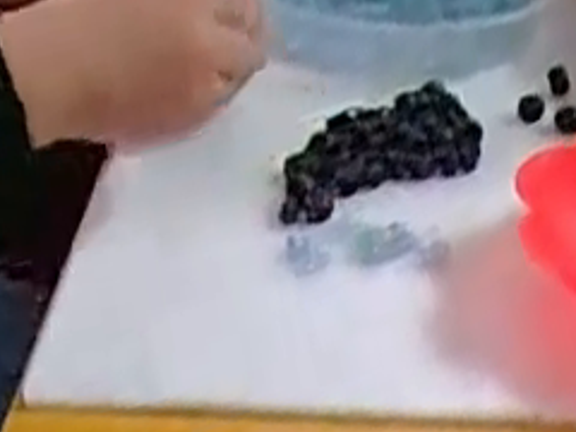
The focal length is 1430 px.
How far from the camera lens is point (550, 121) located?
0.939 metres

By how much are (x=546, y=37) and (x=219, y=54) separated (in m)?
0.259

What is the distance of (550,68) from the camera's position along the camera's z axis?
0.976 metres

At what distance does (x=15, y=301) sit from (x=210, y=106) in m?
0.169

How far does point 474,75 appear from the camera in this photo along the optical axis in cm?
95.8

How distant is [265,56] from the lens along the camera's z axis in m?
0.869

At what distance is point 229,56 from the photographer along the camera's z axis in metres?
0.850

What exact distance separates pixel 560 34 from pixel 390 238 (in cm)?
26.3

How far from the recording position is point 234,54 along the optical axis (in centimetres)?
84.2

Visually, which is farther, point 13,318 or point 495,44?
point 495,44

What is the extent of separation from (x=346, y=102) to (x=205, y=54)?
105 mm

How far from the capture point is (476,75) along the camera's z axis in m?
0.958

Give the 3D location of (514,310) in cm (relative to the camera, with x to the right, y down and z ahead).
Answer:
(10.7, 4.5, 67.2)

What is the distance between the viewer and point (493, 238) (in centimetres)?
72.7

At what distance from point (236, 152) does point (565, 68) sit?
0.233 m

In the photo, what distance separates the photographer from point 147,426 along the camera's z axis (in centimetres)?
66.0

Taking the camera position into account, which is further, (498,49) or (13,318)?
(498,49)

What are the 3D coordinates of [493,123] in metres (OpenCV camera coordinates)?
(0.129, -0.058, 0.900)

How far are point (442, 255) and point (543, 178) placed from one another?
0.217 feet

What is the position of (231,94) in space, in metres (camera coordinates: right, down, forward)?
(-0.034, -0.074, 0.891)
